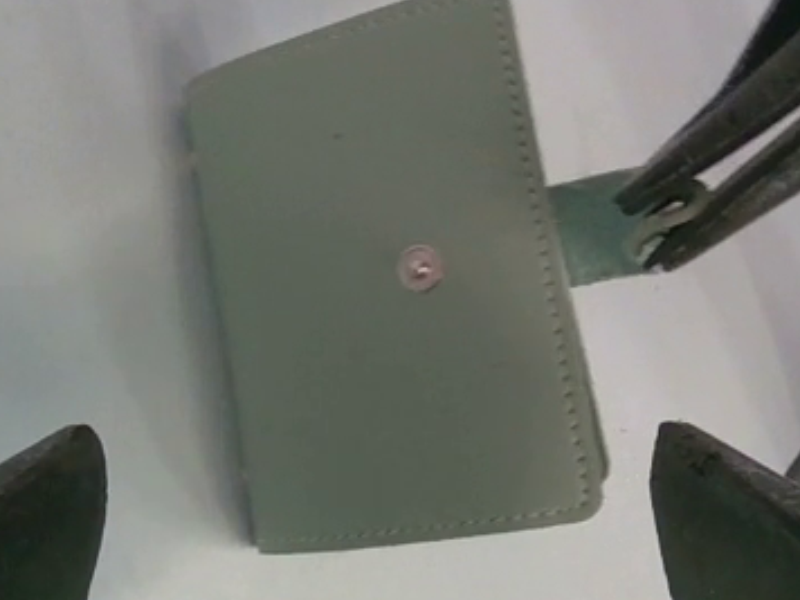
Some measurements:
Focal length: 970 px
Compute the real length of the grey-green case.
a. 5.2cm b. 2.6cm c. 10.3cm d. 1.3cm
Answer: c
